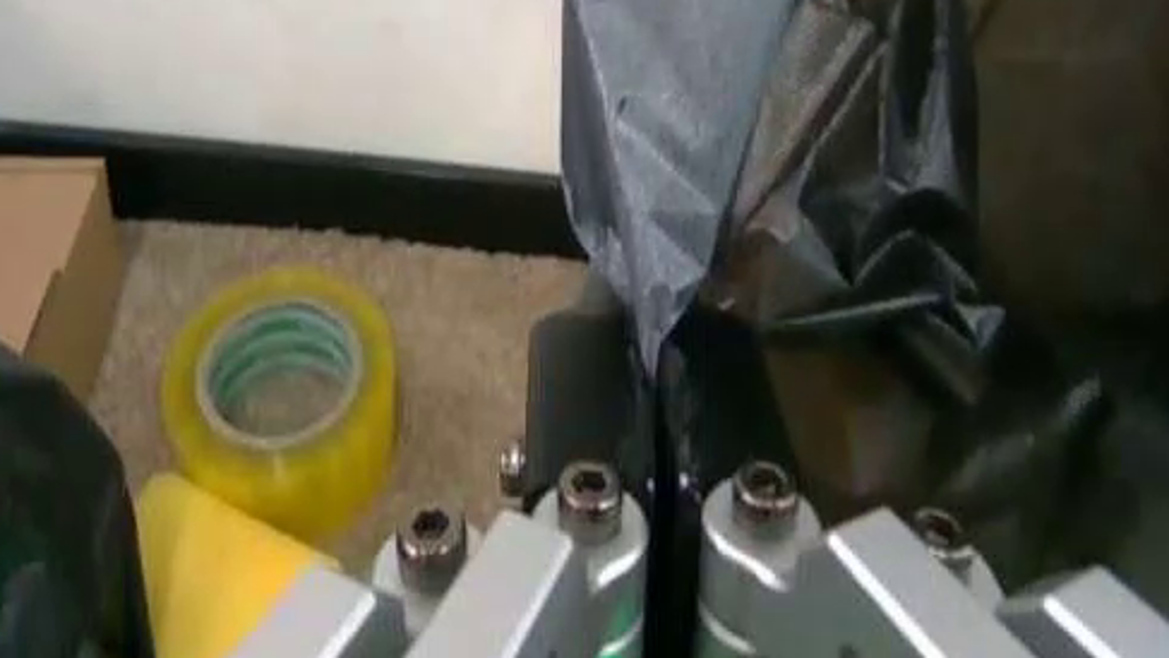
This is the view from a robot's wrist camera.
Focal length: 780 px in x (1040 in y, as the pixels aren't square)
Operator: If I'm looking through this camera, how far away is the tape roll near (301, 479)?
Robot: 39.8cm
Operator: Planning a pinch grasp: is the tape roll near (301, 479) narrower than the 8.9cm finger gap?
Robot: No
